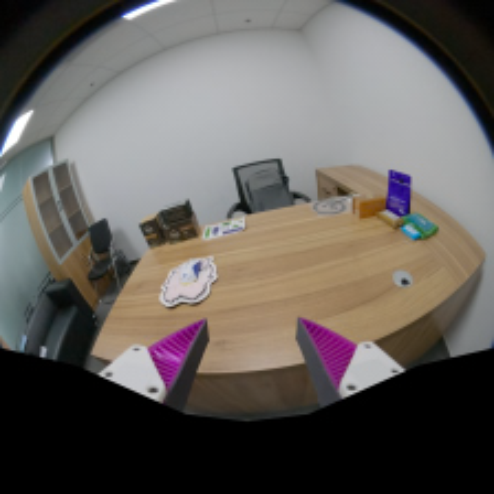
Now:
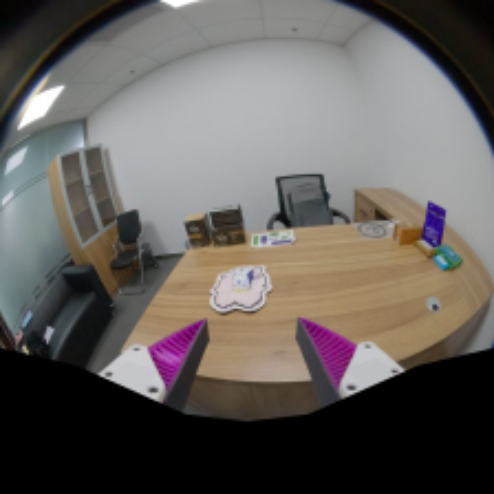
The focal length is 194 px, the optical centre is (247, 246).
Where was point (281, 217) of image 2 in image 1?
[241, 206]
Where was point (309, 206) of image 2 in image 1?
[268, 191]
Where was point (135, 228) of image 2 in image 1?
[106, 236]
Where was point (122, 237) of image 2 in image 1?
[95, 247]
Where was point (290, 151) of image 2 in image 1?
[246, 139]
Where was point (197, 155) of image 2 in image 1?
[156, 156]
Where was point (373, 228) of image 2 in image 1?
[331, 204]
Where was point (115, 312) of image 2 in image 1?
[98, 322]
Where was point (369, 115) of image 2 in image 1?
[327, 95]
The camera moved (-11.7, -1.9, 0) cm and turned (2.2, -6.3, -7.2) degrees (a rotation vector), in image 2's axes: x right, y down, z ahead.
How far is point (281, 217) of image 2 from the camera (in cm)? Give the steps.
Same point in image 1: (241, 206)
Lens distortion: small
Without the rotation = (241, 206) rotated by (-2.2, 6.3, 7.2) degrees = (267, 214)
Shift in x = 267 - 281 = -14 px
Pixels from centre = 267 - 247 = 20 px
Depth = (focal length * move right - pixels from centre * move ahead) / shift = (194 * (-11.7) - 20 * 0) / (-14) = (-2269.8 - 0) / (-14) = -2269.8 / (-14) = 162.1 cm
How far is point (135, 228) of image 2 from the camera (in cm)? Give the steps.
Same point in image 1: (106, 236)
Lens distortion: too large to triangulate
Depth ~ 201.3 cm
